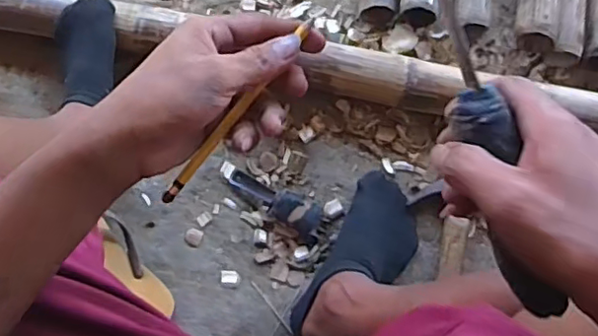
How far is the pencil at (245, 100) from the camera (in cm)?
36.7
